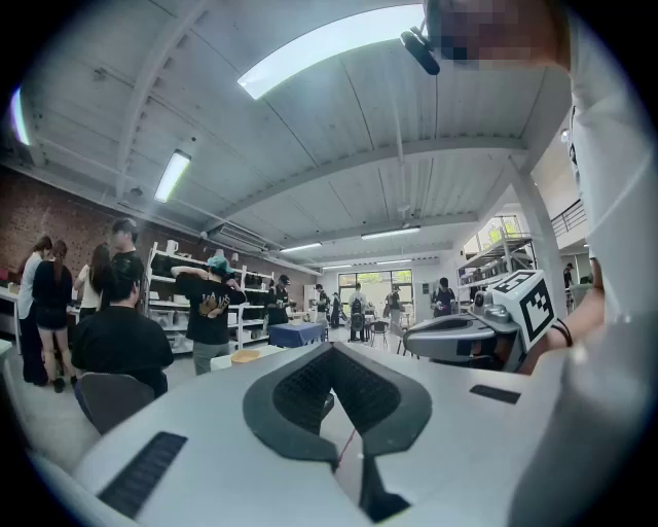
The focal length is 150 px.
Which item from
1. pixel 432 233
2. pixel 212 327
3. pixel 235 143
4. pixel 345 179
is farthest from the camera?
pixel 432 233

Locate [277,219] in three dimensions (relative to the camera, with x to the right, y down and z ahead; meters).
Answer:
(-1.176, -1.050, 3.336)

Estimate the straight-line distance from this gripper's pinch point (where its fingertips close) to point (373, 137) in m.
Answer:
2.074

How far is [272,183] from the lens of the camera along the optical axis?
2199 mm

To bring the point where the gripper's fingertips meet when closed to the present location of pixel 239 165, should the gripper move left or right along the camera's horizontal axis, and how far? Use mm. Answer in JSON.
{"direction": "left", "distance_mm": 1246}

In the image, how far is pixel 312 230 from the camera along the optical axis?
3891mm

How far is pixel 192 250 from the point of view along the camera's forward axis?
2870mm

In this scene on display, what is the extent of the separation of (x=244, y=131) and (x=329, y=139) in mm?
973

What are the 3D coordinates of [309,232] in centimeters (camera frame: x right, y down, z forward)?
(-50.0, -89.4, 400.2)

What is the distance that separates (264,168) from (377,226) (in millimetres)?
2676

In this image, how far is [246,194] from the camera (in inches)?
93.60

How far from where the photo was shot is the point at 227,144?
138.8cm

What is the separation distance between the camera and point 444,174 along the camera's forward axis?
1.799m

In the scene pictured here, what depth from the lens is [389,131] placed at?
1323 millimetres

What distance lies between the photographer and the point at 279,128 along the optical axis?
4.273ft

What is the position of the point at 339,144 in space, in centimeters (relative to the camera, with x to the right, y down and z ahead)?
(12.8, -143.6, 155.4)

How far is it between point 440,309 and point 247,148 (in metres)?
4.444

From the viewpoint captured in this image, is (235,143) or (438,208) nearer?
(235,143)

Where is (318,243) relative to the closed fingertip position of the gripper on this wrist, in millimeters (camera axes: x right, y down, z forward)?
(-278, -621, 3742)

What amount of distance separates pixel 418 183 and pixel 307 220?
92.16 inches

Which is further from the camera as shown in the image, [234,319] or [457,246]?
[457,246]

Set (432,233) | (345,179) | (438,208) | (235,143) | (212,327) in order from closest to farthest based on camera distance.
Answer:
(212,327), (235,143), (345,179), (438,208), (432,233)

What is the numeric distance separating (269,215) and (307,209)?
34.45 inches

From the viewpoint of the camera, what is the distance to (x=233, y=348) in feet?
8.976

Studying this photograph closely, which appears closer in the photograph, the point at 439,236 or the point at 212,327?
the point at 212,327

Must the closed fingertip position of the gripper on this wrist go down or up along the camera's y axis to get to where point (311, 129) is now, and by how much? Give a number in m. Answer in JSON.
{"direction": "up", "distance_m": 1.533}

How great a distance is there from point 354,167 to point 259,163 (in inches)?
49.46
